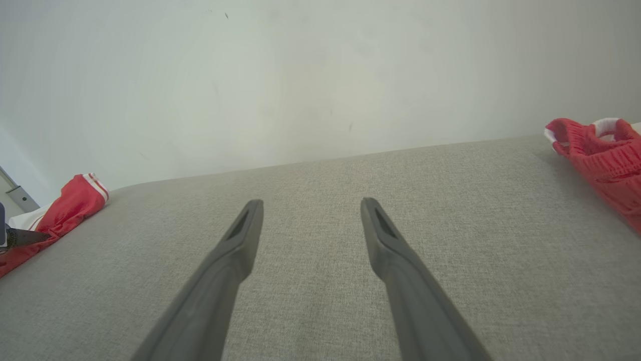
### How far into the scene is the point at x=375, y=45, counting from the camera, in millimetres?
It's roughly 410 mm from the lens.

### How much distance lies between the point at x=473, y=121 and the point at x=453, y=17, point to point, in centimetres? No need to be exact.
17 cm or so.

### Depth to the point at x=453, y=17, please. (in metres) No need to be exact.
The depth is 0.37 m.

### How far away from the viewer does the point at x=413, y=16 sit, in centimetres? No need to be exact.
It's 38 cm away.

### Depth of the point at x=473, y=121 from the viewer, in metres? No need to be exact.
Around 0.43 m.

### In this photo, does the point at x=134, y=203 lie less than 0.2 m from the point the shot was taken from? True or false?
false

